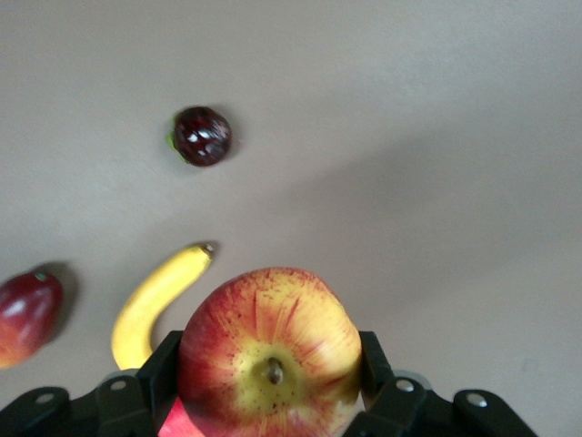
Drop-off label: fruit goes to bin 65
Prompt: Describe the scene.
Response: Several fruits, or fruit look-alikes, are seen from above a plain grey surface. A red and yellow apple is between the black gripper fingers, with a banana, a reddish oval fruit and a dark round fruit farther out. Part of something bright pink shows at the bottom edge.

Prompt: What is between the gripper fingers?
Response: A red and yellow apple is between the gripper fingers.

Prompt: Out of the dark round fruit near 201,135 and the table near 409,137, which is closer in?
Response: The dark round fruit.

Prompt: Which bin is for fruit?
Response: Bin 65.

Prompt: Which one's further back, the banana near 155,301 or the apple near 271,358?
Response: The banana.

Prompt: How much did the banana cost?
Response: Can't tell from the photo.

